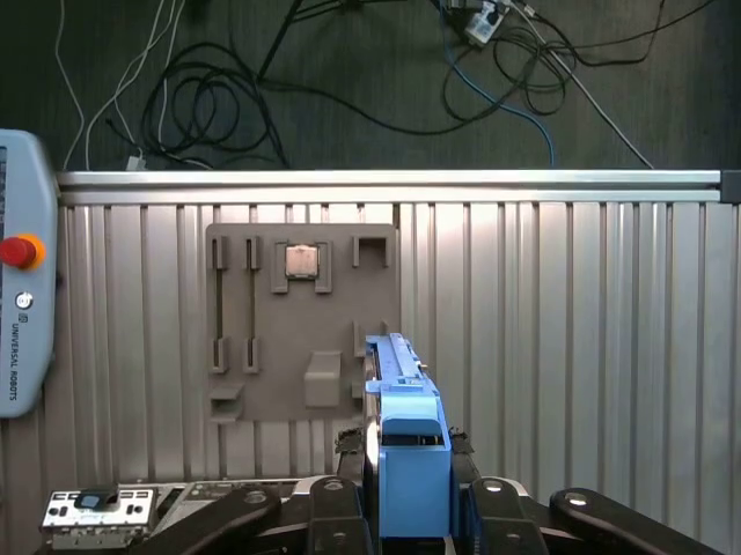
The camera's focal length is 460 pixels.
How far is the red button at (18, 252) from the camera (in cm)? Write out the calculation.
Real size ~ 2.9 cm
Edge pixels: (18, 237), (18, 267)
Size in pixels = 267 - 237 = 30 px
Distance from the camera = focal length * real size / size in pixels = 460 * 2.9 / 30 = 44.5 cm
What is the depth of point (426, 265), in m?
0.516
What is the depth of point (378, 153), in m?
1.343
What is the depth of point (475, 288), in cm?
51.9
